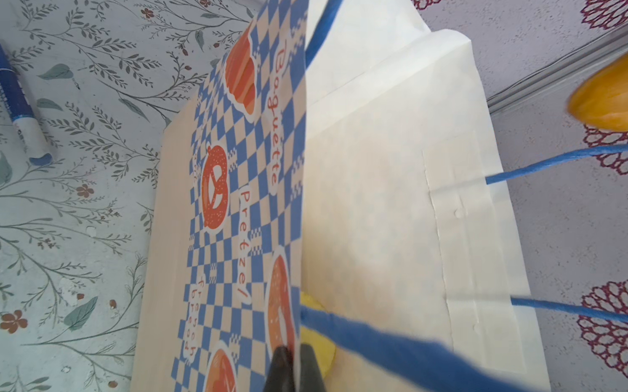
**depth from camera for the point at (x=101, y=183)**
~300 mm

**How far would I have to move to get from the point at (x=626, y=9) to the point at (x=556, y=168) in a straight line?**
~295 mm

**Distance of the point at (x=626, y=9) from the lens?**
~579 mm

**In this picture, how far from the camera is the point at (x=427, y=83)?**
~227 mm

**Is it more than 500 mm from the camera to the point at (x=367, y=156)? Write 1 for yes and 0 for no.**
0

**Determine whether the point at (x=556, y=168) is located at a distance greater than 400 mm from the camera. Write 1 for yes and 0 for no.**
1

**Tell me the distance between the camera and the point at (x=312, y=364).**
~80 mm

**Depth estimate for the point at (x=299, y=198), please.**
~89 mm

